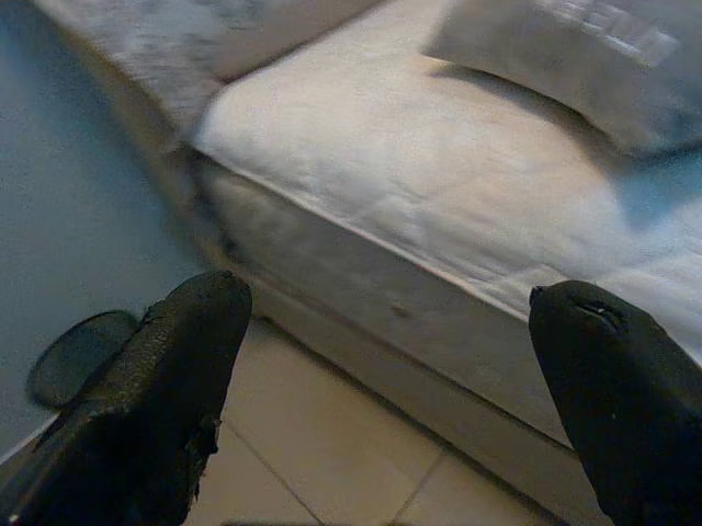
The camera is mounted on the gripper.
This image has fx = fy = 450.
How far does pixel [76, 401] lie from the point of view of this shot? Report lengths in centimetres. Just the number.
6.0
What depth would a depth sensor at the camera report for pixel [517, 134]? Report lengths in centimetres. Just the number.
46.0
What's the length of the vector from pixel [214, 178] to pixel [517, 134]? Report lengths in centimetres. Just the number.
55.2
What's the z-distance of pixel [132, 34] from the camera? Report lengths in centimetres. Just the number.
74.0
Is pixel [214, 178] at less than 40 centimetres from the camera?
no
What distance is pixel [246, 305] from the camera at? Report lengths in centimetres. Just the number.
9.9
